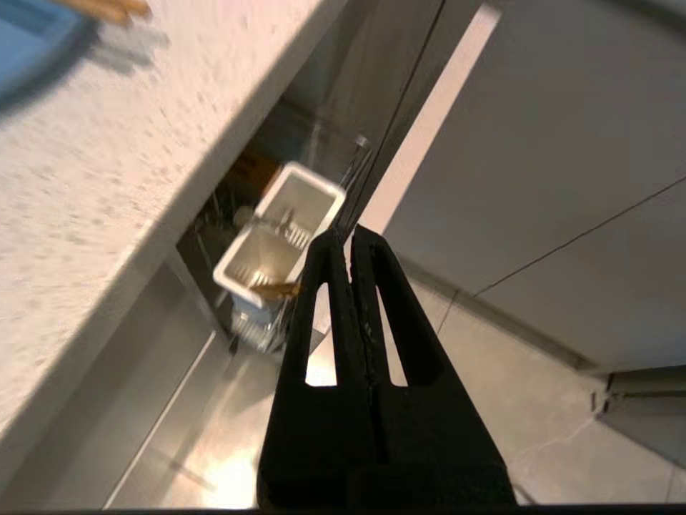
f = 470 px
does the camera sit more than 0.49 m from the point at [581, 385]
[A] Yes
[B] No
A

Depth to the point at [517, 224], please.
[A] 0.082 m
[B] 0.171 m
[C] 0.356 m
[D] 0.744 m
D

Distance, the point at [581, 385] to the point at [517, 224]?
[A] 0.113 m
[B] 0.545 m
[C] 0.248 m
B

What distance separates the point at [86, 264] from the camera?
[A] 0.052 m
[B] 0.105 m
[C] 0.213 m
C

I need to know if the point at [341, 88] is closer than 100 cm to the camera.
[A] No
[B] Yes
B

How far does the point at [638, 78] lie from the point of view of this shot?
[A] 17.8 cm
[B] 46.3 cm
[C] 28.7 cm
B

